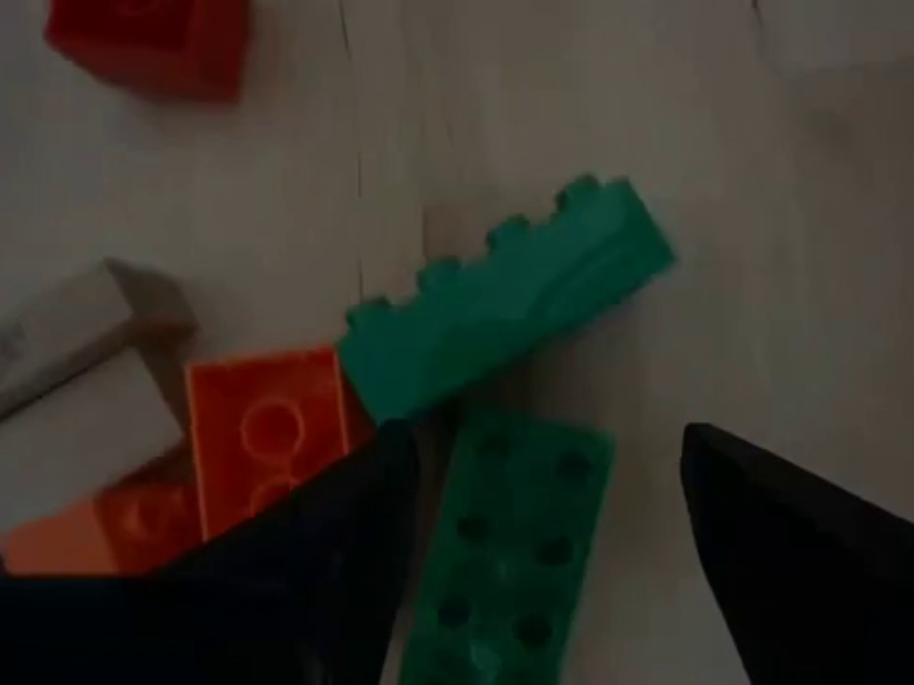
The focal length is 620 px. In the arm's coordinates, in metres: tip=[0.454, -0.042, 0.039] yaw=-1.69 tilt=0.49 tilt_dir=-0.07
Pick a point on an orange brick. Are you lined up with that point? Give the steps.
Orange brick: at (280, 421)
Going straight down, the gripper lands at: (555, 453)
Error right in the picture ~ -0.056 m
Error up in the picture ~ 0.006 m
Picture right, in the arm's axes = (cos(yaw), sin(yaw)) = (cos(-1.69), sin(-1.69)) = (-0.119, -0.993)
Picture up, in the arm's axes = (-sin(yaw), cos(yaw)) = (0.993, -0.119)
Move = error right * picture right + error up * picture up = -0.056 * (-0.119, -0.993) + 0.006 * (0.993, -0.119) = (0.013, 0.055) m
Goal = tip + move = (0.454, -0.042) + (0.013, 0.055) = (0.467, 0.013) m
Length of the move = sqrt(0.013**2 + 0.055**2) = 0.057 m
Lined up (within 0.02 m)? 0.057 >= 0.02, so no
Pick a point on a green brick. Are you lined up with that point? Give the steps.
Green brick: at (560, 269)
Going straight down, the gripper lands at: (555, 453)
Error right in the picture ~ 0.001 m
Error up in the picture ~ 0.034 m
Picture right, in the arm's axes = (cos(yaw), sin(yaw)) = (cos(-1.69), sin(-1.69)) = (-0.119, -0.993)
Picture up, in the arm's axes = (-sin(yaw), cos(yaw)) = (0.993, -0.119)
Move = error right * picture right + error up * picture up = 0.001 * (-0.119, -0.993) + 0.034 * (0.993, -0.119) = (0.034, -0.005) m
Goal = tip + move = (0.454, -0.042) + (0.034, -0.005) = (0.488, -0.047) m
Length of the move = sqrt(0.034**2 + (-0.005)**2) = 0.034 m
Lined up (within 0.02 m)? 0.034 >= 0.02, so no
